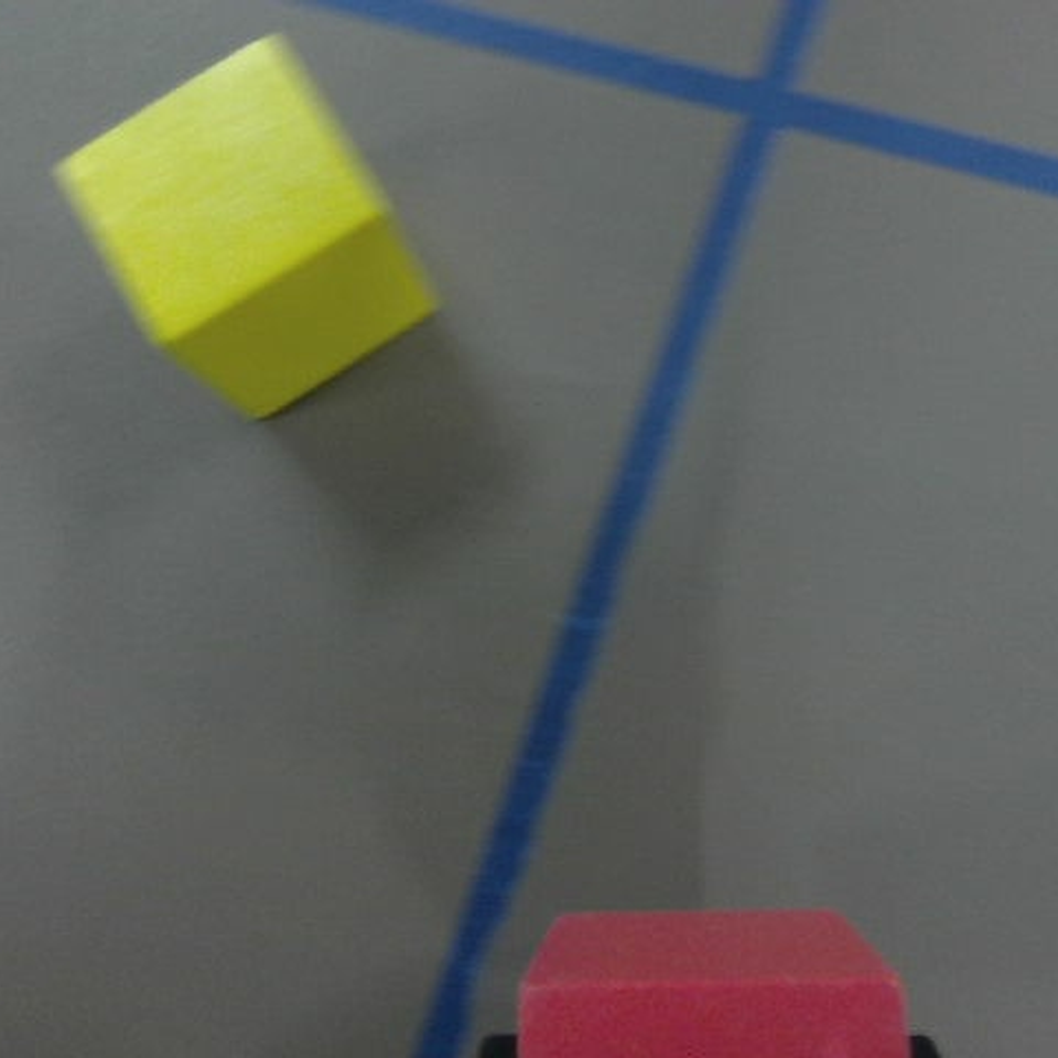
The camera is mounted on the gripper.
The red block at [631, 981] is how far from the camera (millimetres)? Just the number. 138
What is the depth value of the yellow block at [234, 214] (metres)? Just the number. 0.210
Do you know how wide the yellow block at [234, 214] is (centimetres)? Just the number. 5.5
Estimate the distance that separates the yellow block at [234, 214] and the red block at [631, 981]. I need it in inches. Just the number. 6.5
